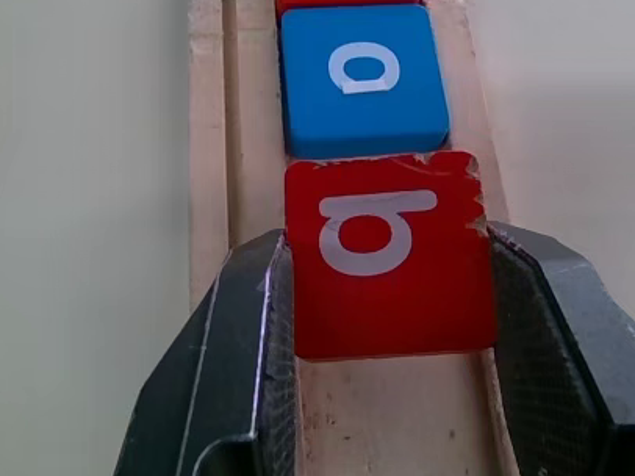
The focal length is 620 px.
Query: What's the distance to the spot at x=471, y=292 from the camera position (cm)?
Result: I'd say 9.2 cm.
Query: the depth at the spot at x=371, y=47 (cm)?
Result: That's 12.5 cm.
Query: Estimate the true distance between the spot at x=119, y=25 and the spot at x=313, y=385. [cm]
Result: I get 8.8 cm.
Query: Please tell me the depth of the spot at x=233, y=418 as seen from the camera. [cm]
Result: It's about 6.2 cm away.
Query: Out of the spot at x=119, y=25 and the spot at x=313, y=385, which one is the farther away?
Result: The spot at x=119, y=25 is further away.
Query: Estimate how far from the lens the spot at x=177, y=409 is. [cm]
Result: The depth is 6.3 cm.
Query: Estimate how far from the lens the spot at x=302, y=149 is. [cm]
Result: Close to 11.9 cm.
